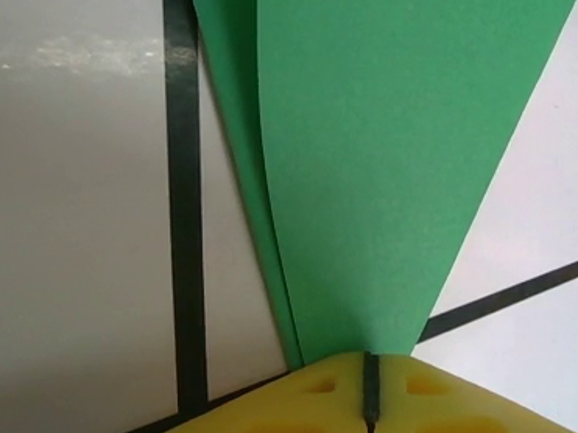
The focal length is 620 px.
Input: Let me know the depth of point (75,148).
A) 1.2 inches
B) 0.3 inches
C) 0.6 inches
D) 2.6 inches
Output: D
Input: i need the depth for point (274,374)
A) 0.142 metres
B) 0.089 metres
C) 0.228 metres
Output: B
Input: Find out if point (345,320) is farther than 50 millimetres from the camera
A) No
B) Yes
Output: B
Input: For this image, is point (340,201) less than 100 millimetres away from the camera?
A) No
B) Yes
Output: B
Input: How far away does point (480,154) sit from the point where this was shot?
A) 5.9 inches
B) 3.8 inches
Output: B
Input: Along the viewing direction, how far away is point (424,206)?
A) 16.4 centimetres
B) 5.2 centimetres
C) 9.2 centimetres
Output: C
